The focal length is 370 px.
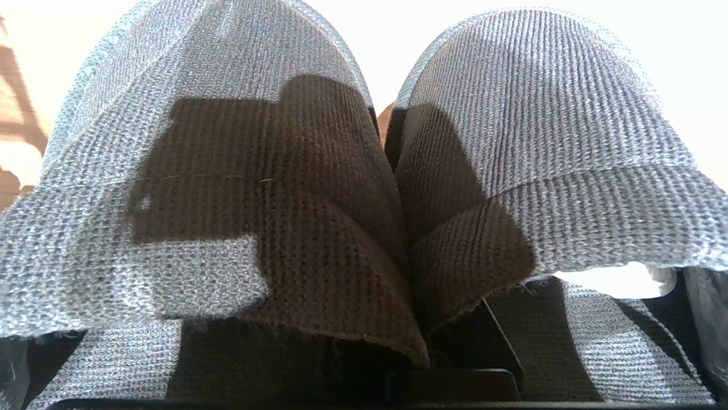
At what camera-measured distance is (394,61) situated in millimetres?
377

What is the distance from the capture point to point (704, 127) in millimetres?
398

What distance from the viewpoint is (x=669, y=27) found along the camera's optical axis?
0.36 m

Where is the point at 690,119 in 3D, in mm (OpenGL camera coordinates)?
(359, 92, -395)

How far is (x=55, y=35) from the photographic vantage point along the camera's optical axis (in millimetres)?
371

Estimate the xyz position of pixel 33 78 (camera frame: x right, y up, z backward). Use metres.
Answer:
(-0.354, 0.134, -0.388)

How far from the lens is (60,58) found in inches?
14.95

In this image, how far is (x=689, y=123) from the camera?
39.7cm

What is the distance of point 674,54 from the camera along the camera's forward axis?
1.213 feet

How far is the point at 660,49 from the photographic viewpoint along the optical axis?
0.37 meters

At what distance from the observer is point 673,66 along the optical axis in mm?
374
